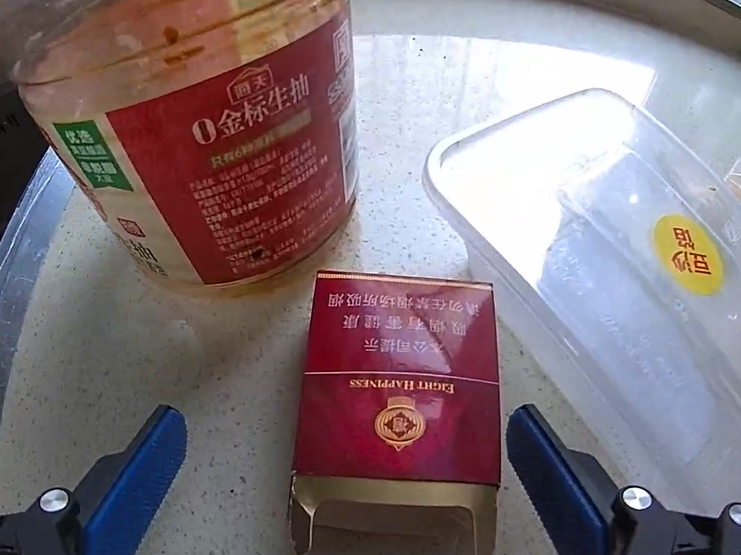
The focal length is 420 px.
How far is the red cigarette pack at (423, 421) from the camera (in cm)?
10.6
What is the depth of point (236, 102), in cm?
8.1
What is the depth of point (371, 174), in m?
0.180
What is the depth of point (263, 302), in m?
0.153
